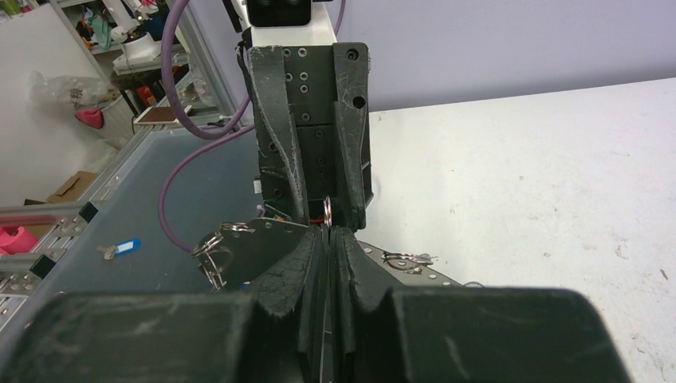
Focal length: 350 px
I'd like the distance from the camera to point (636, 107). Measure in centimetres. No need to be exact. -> ~57 cm.
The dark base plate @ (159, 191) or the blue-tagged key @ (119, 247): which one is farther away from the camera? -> The dark base plate.
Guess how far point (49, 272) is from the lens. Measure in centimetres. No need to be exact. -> ~57 cm.
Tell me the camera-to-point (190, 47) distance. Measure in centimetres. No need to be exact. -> ~70 cm.
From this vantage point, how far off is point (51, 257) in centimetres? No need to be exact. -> ~60 cm.
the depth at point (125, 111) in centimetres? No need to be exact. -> ~238 cm.
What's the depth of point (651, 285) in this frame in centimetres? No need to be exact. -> ~36 cm.
